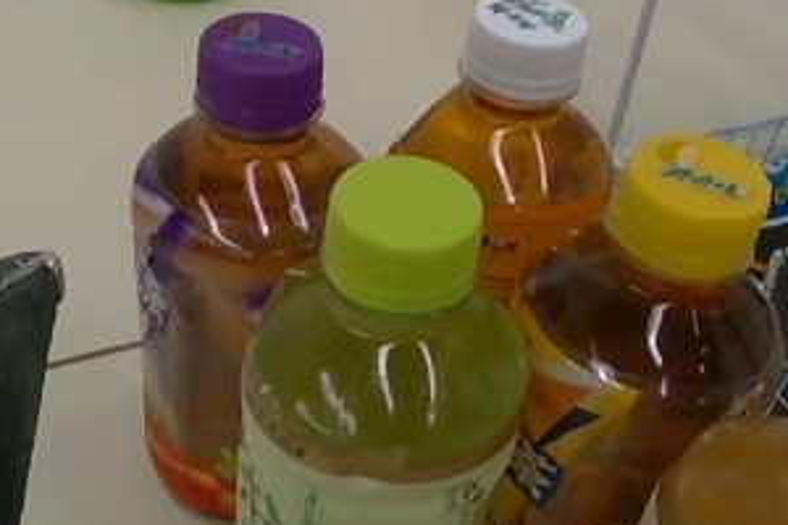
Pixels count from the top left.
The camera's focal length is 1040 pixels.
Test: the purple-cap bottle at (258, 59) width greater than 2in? no
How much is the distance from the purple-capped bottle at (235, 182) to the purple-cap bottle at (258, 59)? about 1.2in
